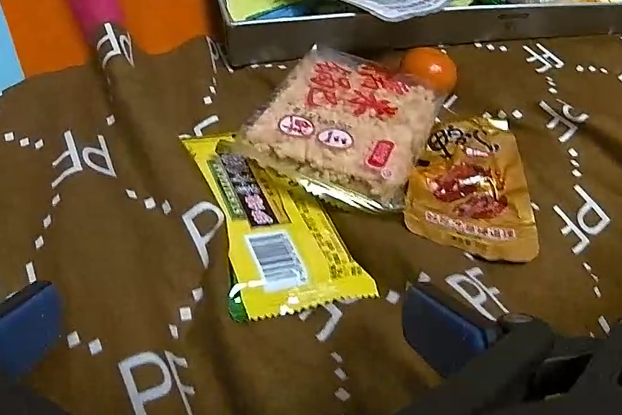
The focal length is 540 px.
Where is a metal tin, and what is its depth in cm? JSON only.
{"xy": [445, 32], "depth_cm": 31.3}
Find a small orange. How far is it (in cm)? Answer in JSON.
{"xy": [429, 69], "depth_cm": 28.2}
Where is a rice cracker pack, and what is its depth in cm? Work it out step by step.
Pixel: (337, 126)
Edge pixels: (269, 100), (415, 155)
Size in the image = sqrt((415 - 269)**2 + (155 - 100)**2) = 156 px
Physical size ~ 7.2 cm
Depth = focal length * physical size / size in the image = 540 * 7.2 / 156 = 24.9 cm
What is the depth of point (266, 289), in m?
0.189
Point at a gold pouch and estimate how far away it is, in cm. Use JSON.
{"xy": [470, 194], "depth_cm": 23.0}
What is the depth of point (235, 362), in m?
0.168
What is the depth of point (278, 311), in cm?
18.5
